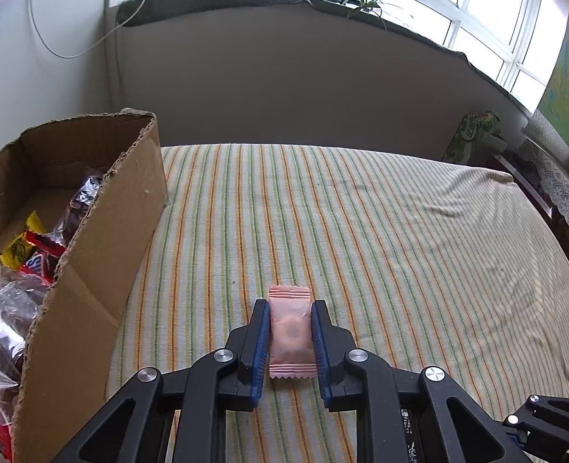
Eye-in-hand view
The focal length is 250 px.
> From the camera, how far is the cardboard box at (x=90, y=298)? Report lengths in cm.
roughly 7.5 centimeters
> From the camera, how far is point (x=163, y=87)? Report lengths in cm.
roughly 49.9 centimeters
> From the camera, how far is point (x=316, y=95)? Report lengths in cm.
roughly 58.8 centimeters
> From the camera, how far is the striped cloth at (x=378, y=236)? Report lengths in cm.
roughly 17.4 centimeters
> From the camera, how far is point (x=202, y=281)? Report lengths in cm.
roughly 13.1 centimeters
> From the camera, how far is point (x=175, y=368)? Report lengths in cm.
roughly 9.8 centimeters
